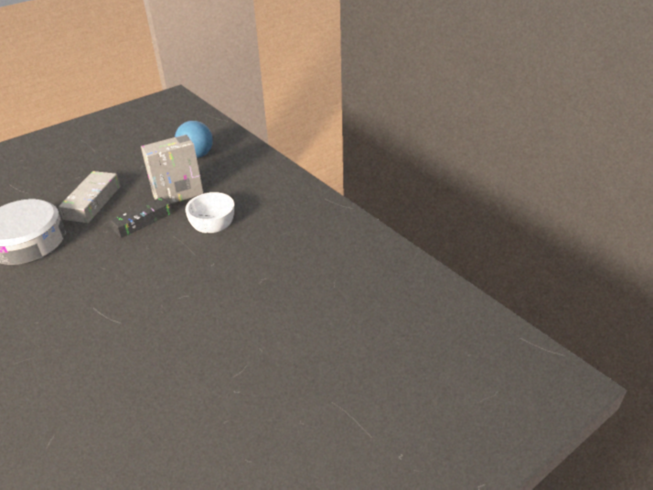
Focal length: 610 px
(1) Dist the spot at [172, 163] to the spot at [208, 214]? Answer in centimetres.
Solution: 7.5cm.
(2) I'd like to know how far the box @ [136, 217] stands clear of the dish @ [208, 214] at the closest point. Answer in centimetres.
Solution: 2.6cm.
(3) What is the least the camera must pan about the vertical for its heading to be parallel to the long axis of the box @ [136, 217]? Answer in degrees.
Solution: 49°.
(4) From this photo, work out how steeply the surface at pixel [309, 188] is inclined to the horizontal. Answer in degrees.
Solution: 0°.
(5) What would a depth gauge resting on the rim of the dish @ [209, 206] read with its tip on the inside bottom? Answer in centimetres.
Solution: 1.6cm.
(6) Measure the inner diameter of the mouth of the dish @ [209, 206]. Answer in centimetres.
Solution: 5.1cm.
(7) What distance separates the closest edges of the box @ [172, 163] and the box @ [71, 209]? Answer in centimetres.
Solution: 5.3cm.
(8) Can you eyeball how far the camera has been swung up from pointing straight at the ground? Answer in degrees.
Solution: 51°.
